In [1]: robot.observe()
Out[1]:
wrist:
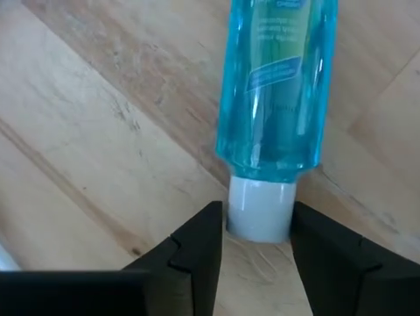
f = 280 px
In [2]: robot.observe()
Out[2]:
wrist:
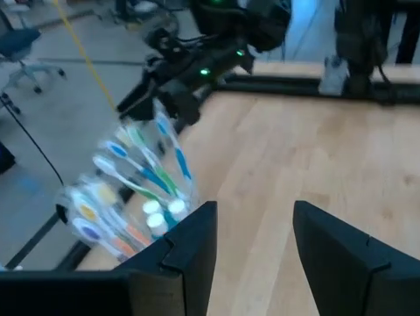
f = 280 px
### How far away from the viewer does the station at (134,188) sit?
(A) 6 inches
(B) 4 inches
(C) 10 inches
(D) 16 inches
D

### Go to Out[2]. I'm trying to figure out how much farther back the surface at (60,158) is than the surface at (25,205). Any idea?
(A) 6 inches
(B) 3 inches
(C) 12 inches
C

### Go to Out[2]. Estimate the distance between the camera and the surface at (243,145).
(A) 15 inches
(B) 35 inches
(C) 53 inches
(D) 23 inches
D

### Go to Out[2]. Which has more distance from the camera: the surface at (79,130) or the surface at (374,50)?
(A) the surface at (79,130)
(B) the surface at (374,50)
A

